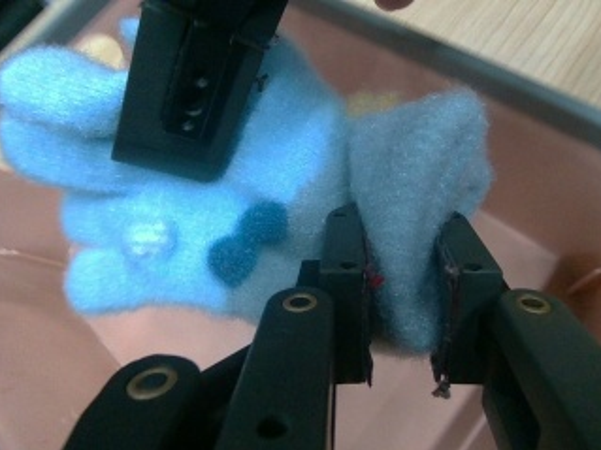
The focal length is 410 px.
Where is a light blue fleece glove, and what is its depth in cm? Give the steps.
Position in the image: (191, 243)
Edge pixels: (3, 155), (471, 210)
Size in pixels = sqrt((471 - 3)^2 + (210 - 155)^2) = 471 px
Physical size: about 11.4 cm
Distance from the camera = focal length * physical size / size in pixels = 410 * 11.4 / 471 = 9.9 cm
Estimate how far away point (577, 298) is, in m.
0.168
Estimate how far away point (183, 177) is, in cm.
10.1
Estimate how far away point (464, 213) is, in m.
0.102
